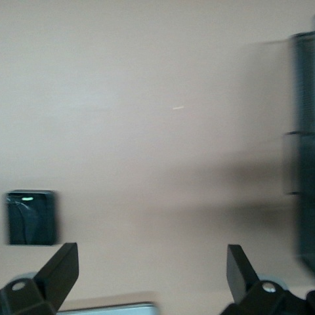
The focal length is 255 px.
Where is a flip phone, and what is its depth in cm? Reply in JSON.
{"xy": [30, 218], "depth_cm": 38.0}
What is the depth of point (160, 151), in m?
0.372
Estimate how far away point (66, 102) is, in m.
0.366
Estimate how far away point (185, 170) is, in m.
0.374
